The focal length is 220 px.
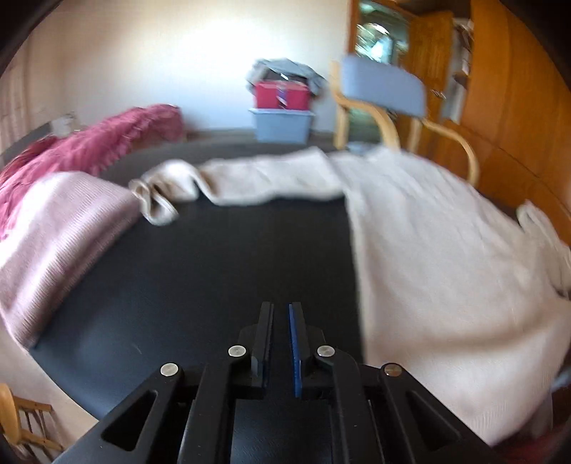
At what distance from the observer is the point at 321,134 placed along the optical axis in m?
2.261

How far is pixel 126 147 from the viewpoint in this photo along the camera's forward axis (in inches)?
32.61

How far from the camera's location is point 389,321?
0.506ft

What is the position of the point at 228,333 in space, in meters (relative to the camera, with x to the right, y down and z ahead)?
(-0.038, 0.061, 0.150)

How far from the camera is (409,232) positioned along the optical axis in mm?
230

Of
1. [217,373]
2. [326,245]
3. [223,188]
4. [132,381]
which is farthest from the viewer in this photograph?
[223,188]

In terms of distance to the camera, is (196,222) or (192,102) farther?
(192,102)

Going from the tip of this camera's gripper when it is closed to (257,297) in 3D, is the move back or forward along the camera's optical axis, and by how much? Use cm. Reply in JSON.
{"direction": "forward", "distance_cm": 4.4}

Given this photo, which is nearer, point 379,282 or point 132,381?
point 132,381

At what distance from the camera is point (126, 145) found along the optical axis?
822 mm

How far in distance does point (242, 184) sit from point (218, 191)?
3.7cm

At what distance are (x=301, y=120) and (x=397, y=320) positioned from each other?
211.3 cm

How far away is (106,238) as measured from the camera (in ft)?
0.636

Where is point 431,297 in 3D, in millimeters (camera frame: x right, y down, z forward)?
(142, 45, 167)

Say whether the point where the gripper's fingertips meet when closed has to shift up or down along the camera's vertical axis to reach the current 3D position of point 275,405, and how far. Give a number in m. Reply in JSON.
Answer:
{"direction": "down", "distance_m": 0.063}

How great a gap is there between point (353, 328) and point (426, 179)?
0.343m

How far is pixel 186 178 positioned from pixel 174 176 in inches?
1.10

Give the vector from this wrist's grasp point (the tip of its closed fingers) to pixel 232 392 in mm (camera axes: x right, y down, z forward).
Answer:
(-16, 15, -68)

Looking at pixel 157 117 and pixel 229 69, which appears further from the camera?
pixel 229 69

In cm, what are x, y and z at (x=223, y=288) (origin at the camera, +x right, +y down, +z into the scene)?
(-4.8, 3.3, 17.8)

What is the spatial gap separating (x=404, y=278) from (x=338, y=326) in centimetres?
8.4

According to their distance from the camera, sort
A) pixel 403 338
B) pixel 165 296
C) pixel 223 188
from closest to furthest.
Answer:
pixel 403 338
pixel 165 296
pixel 223 188

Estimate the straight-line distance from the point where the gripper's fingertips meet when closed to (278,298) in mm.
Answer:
44

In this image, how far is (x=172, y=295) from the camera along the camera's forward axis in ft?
0.552

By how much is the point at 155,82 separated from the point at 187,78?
1.313 ft

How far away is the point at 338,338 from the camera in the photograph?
0.149 metres

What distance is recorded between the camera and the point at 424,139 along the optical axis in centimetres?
162.8
